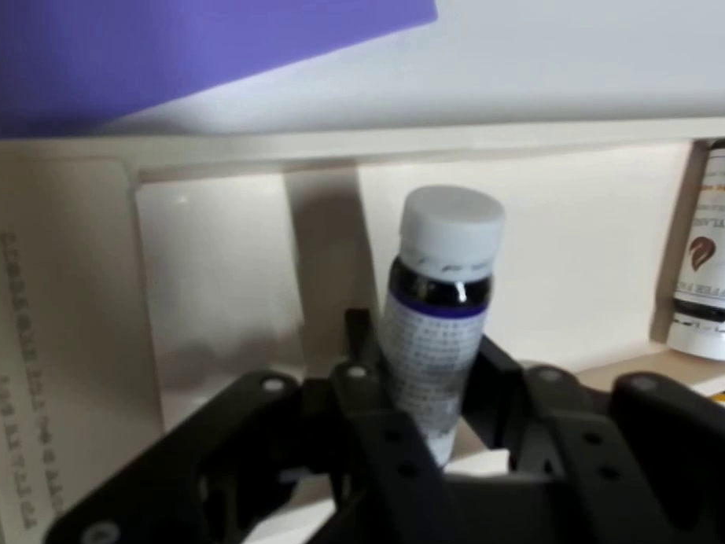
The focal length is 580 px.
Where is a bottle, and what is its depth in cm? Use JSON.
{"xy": [433, 338], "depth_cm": 13.0}
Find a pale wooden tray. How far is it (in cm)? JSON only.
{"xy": [272, 149], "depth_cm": 12.9}
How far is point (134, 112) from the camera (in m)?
0.141
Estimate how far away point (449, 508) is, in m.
0.078
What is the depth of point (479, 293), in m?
0.126
